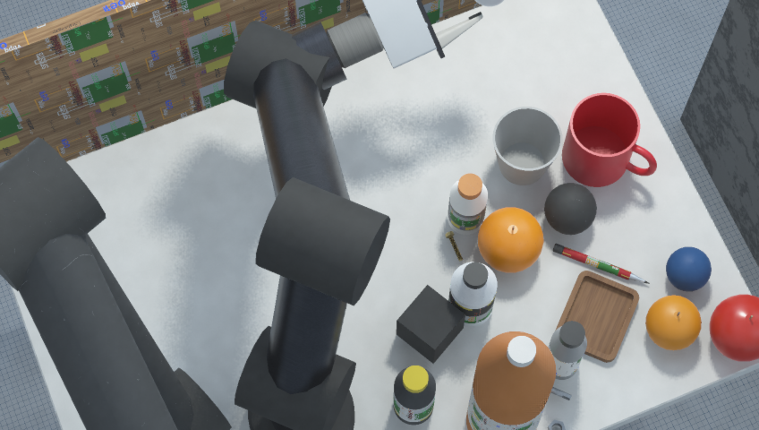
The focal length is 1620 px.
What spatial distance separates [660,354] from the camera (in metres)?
2.031

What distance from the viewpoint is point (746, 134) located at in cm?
272.7

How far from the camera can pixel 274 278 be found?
6.785 feet

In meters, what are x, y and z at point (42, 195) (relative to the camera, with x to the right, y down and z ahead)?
(-0.296, -0.017, 1.422)

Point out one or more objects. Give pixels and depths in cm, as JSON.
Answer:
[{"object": "tray", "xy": [601, 313], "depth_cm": 204.8}, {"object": "cup", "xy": [526, 143], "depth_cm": 213.0}]

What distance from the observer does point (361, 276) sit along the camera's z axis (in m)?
1.628

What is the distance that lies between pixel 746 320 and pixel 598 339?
0.186 m

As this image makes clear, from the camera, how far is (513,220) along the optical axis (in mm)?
2015

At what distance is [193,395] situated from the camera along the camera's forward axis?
1.853 meters

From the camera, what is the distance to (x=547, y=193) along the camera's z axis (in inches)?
83.04

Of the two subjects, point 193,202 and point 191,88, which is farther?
point 191,88

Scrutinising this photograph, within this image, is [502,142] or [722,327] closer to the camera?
[722,327]

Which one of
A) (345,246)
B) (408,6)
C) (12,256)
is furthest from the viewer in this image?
(408,6)

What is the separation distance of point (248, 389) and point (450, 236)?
1.304 feet

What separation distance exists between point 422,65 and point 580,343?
0.479m

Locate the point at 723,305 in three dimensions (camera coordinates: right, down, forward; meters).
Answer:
(0.424, 0.112, 1.990)

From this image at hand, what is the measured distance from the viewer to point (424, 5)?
2.338 m

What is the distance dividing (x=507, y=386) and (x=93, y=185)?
667 mm
